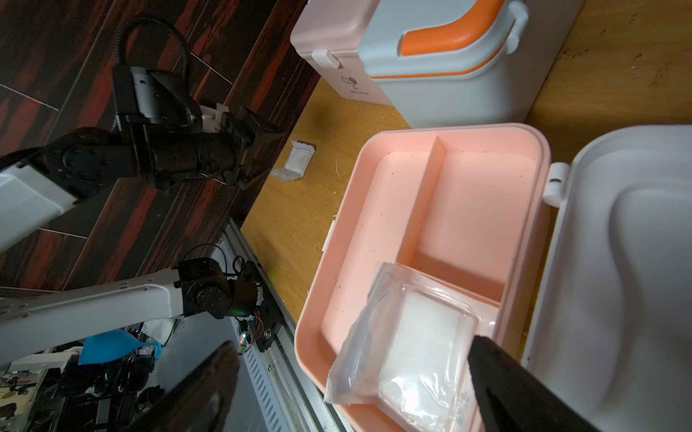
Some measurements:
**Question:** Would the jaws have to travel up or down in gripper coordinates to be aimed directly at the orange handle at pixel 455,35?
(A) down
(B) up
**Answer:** B

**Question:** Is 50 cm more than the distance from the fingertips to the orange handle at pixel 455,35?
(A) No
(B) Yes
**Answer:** B

